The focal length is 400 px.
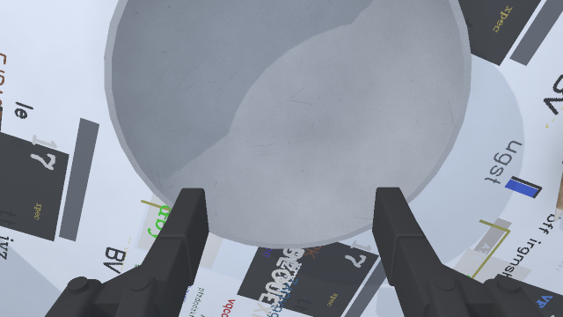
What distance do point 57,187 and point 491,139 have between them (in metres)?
0.24

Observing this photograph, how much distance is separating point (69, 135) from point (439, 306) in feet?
0.65

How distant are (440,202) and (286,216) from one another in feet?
0.31

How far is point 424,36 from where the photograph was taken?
6.69 inches

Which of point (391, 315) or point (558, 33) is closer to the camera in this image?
point (558, 33)

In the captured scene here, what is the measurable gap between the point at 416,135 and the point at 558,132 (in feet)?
0.28

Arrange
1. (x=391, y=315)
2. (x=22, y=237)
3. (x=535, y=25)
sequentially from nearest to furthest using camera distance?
1. (x=535, y=25)
2. (x=22, y=237)
3. (x=391, y=315)

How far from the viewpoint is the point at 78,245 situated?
24.5 centimetres

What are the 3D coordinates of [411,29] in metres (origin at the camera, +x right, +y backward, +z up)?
(0.056, -0.172, 0.056)

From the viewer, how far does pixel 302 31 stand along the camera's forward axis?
0.19 metres

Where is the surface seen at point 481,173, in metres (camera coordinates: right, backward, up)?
(0.113, -0.223, -0.009)

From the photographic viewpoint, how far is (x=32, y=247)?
246mm

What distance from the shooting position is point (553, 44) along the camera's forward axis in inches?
7.56

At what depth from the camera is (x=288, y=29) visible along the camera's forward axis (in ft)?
0.61

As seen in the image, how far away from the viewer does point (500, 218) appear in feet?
0.78

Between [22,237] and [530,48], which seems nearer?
[530,48]

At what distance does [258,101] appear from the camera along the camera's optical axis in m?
0.20
